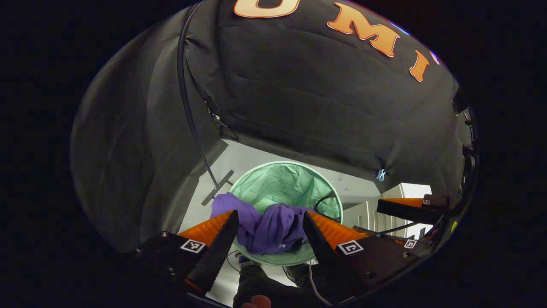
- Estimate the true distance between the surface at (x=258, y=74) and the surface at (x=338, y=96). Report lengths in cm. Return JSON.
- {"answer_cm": 38.0}
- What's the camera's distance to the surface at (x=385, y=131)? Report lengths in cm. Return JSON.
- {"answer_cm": 62.3}
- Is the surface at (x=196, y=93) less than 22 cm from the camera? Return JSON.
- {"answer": false}
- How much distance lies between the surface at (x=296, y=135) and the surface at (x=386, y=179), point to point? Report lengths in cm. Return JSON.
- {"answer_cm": 99.6}
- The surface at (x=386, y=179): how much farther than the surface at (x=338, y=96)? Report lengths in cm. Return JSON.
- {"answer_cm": 39.9}
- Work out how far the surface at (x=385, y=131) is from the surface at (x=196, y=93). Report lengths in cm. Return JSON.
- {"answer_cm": 107.0}
